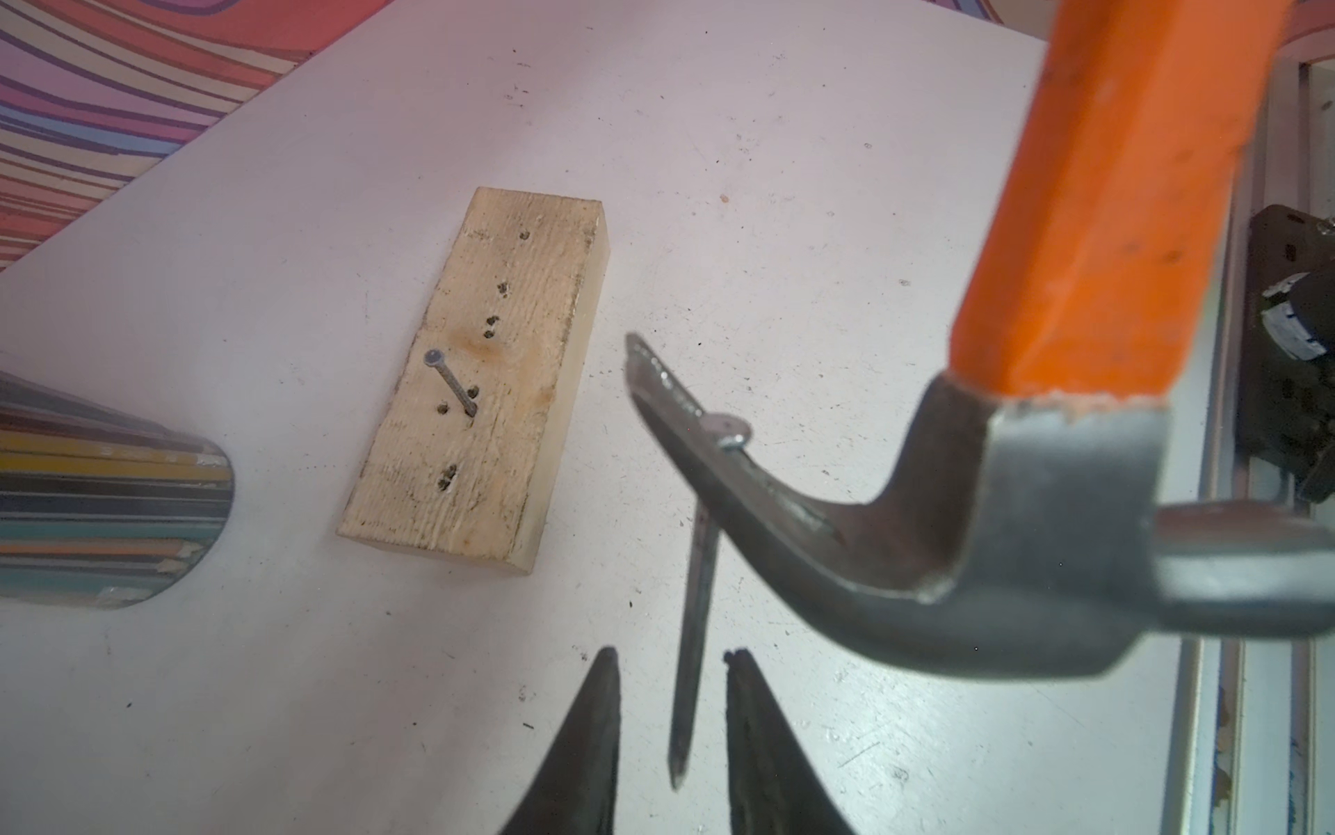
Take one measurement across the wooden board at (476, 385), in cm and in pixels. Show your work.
Real size: about 19.9 cm
Endpoints: (433, 553), (527, 193)
Size in pixels = sqrt((527 - 433)^2 + (553 - 193)^2) = 372 px
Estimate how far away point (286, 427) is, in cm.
26.4
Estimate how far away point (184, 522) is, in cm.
22.3
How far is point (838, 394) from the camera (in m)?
0.275
